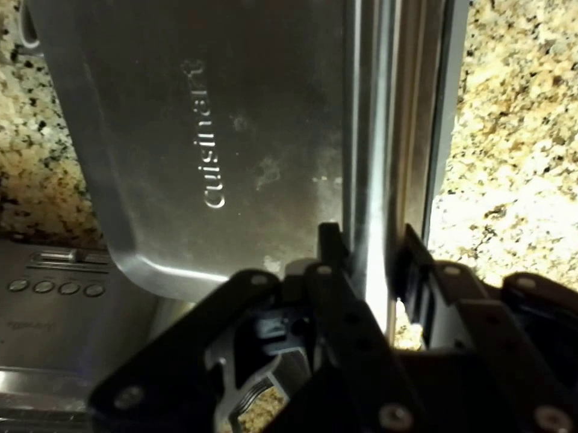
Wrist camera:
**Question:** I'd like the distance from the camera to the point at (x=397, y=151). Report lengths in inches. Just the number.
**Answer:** 5.1

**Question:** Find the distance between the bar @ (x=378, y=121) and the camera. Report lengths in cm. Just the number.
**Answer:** 12.4

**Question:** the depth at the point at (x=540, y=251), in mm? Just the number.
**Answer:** 534

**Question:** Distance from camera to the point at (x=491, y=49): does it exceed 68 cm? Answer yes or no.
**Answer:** No

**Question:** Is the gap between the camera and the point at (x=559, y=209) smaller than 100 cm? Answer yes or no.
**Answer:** Yes

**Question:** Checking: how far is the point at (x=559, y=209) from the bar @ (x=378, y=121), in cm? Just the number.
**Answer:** 47.7

